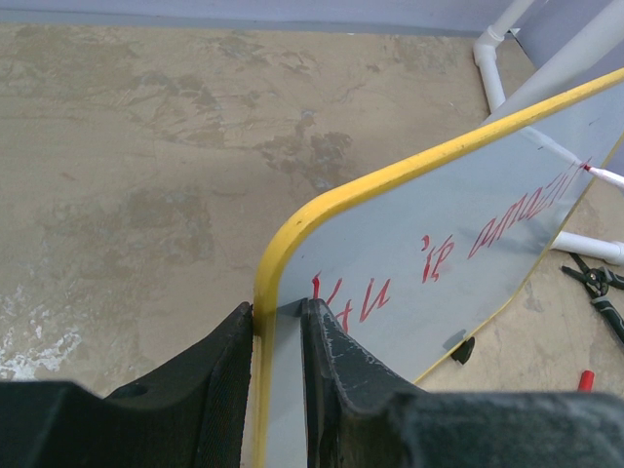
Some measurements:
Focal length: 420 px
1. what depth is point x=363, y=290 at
179 mm.
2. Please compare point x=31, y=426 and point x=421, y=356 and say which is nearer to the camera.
Point x=31, y=426.
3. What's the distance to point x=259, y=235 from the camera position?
416 mm.
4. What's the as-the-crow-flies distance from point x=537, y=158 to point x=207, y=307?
275 mm.
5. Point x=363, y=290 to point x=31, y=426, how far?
154 mm.
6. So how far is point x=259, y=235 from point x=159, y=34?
275 mm.
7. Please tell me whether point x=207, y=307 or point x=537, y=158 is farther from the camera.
Point x=207, y=307.
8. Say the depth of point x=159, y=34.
485 mm.
